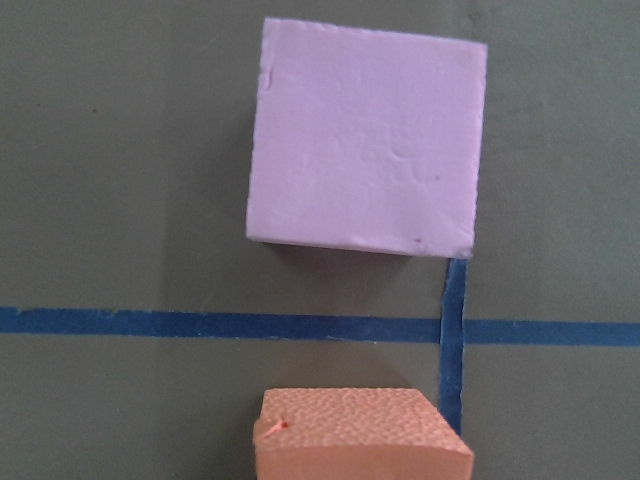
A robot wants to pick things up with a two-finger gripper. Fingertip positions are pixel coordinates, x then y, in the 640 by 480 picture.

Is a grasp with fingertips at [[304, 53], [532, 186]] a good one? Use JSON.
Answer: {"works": false, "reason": "finger_hits_object"}

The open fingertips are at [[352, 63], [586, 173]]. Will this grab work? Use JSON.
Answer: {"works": false, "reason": "finger_hits_object"}

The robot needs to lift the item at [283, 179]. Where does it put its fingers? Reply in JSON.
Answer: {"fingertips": [[217, 140], [479, 185]]}

